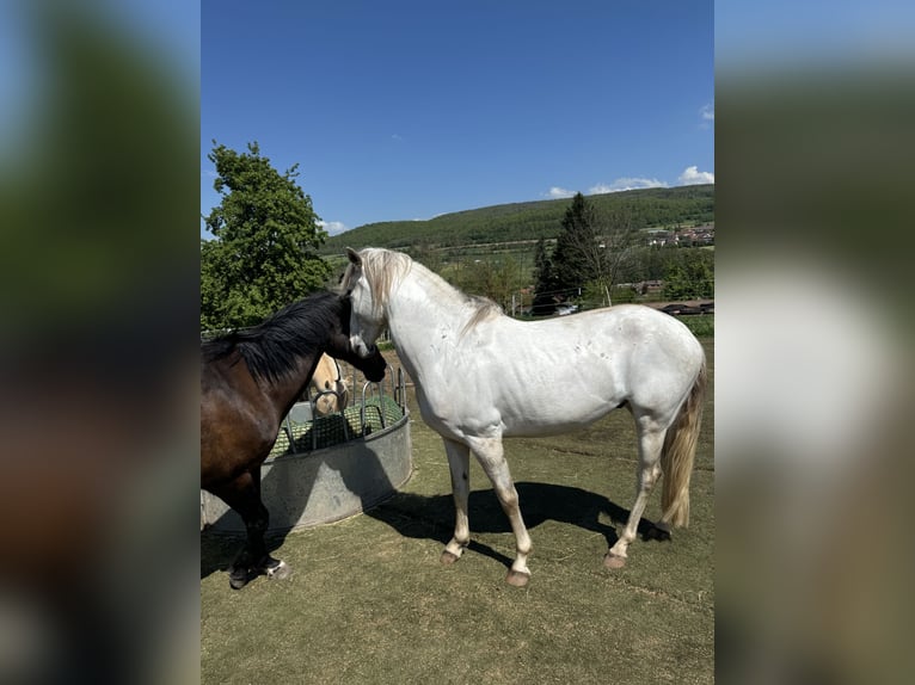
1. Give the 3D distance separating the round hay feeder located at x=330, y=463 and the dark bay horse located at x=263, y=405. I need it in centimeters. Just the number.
90.4
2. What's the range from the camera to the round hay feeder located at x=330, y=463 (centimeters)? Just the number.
378.9
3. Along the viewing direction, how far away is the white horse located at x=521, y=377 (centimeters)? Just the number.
296.4
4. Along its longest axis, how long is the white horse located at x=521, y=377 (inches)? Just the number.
82.4
